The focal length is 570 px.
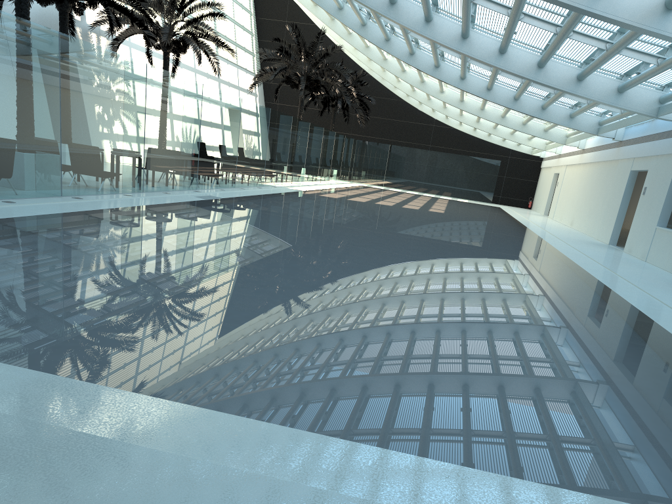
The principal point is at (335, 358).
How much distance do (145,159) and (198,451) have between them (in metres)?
11.7

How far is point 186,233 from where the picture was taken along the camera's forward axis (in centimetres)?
870

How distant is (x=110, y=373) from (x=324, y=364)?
1.43 m

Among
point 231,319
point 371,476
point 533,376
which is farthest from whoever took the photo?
point 231,319

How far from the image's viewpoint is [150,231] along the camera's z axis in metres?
8.36

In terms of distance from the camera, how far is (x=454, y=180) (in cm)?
3660

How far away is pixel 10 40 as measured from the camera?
8.48 meters

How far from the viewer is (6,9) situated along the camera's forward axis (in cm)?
1663

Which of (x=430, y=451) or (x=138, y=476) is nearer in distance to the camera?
(x=138, y=476)

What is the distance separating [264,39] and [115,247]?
36453 mm

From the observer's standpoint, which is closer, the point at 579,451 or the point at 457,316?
the point at 579,451

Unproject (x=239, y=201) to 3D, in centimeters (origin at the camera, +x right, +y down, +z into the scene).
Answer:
(-250, -406, 1477)

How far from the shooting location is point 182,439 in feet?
9.03

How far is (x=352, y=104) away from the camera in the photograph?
37.7 meters

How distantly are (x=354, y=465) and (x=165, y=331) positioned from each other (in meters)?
2.17

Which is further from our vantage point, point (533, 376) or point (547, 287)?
point (547, 287)

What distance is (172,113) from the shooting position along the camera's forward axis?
44.3ft

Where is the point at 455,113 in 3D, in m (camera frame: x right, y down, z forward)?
(6.41, -13.13, 30.63)

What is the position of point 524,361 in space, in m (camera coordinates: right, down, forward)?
(1.61, 0.02, 4.87)

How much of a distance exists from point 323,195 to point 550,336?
17360 millimetres

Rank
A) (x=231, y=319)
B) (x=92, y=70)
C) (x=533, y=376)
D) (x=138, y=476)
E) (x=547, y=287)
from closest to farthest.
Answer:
(x=138, y=476) < (x=533, y=376) < (x=231, y=319) < (x=547, y=287) < (x=92, y=70)

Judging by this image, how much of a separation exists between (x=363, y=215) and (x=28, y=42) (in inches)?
358

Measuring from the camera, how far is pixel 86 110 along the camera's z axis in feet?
34.4
